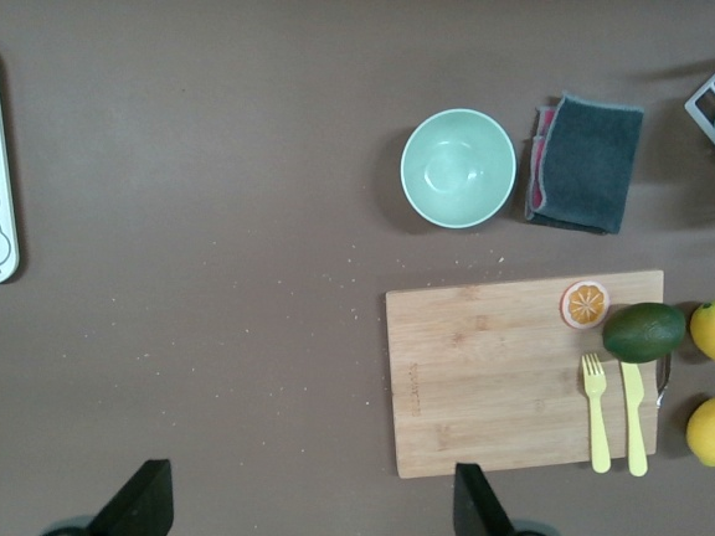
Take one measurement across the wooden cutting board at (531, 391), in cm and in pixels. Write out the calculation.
True size: about 23.7 cm
Edges: (522, 280), (537, 465)
Size in pixels = sqrt((537 - 522)^2 + (465 - 280)^2) = 186 px
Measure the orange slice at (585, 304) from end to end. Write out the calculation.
True size: about 5.6 cm
Edges: (585, 281), (585, 328)
Size in pixels = 328 - 281 = 47 px
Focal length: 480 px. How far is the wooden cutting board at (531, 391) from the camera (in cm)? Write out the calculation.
Distance from the camera = focal length * true size / size in pixels = 480 * 23.7 / 186 = 61.2 cm
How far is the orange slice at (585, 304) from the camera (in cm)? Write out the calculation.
Distance from the camera = focal length * true size / size in pixels = 480 * 5.6 / 47 = 57.2 cm
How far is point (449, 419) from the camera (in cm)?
58.9
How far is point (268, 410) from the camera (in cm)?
59.8
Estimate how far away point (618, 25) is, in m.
0.524
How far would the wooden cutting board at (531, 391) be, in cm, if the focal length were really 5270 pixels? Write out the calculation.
Distance from the camera = focal length * true size / size in pixels = 5270 * 23.7 / 186 = 671.5 cm
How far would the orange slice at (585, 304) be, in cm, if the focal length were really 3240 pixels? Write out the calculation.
Distance from the camera = focal length * true size / size in pixels = 3240 * 5.6 / 47 = 386.0 cm
